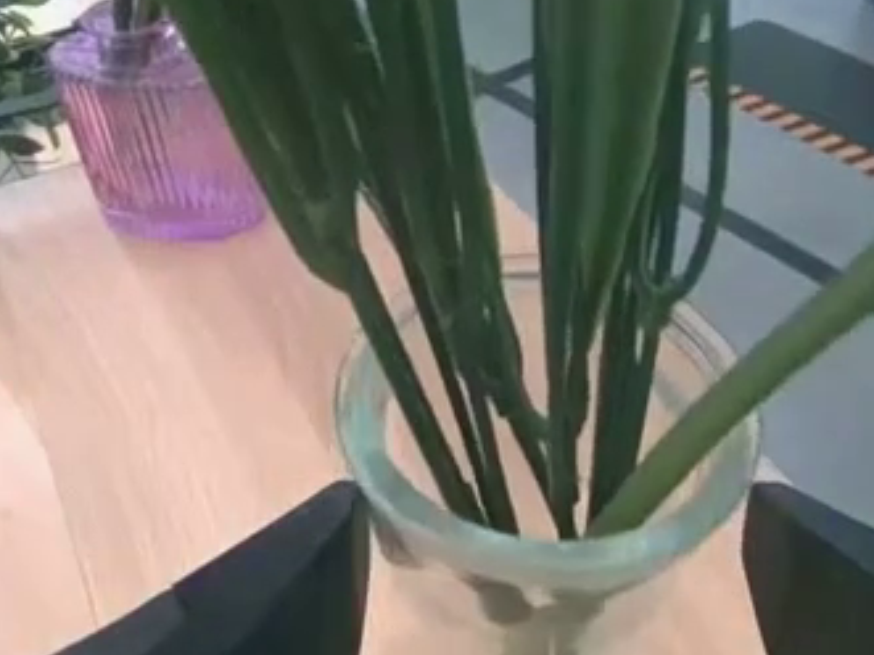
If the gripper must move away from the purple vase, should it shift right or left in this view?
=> right
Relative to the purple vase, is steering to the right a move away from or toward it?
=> away from
